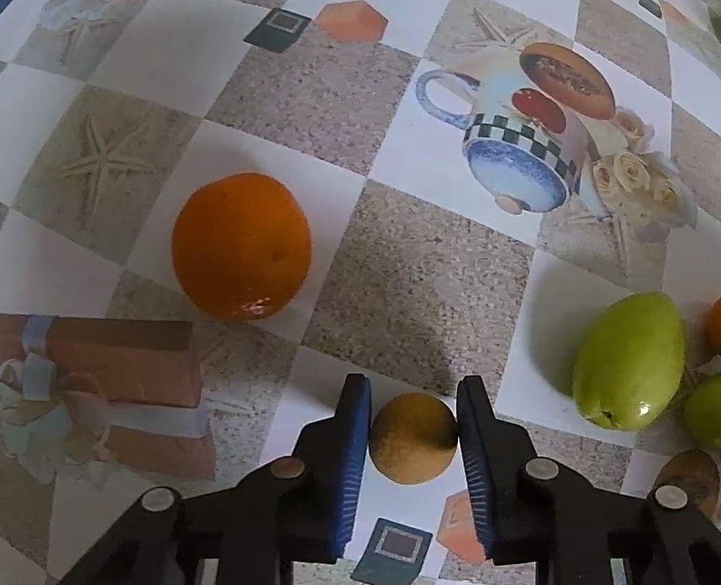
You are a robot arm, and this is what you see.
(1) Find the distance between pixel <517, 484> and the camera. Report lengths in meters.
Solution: ~0.073 meters
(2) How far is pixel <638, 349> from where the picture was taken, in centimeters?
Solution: ~11.0 centimeters
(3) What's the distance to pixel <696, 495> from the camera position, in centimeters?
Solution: ~13.5 centimeters
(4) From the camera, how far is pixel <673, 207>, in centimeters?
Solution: ~16.0 centimeters
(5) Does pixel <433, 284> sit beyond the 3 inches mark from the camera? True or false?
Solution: true
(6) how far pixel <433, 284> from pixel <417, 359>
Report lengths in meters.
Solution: ~0.025 meters
